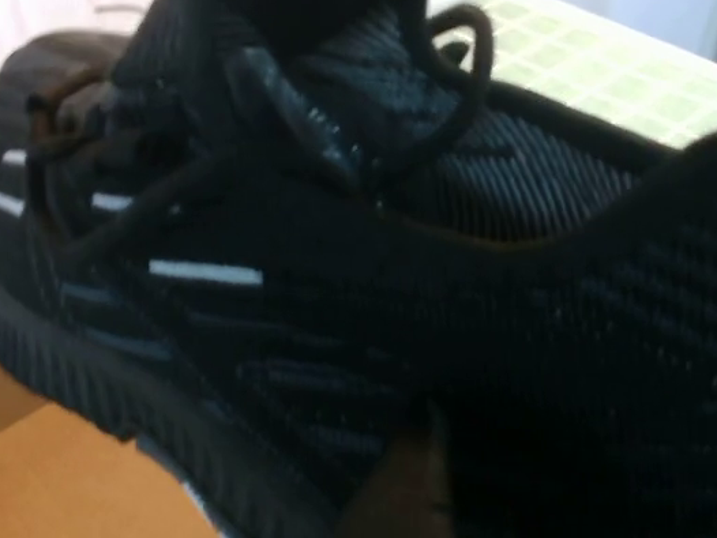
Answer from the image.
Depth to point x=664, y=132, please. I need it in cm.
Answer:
approx. 62.7 centimetres
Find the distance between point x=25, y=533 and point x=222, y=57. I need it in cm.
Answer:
approx. 32.3 centimetres
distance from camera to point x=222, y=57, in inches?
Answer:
approx. 5.3 inches
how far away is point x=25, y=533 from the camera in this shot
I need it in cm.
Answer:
approx. 38.5 centimetres
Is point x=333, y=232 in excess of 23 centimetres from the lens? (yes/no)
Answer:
no
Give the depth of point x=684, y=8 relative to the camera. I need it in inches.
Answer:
approx. 37.9 inches
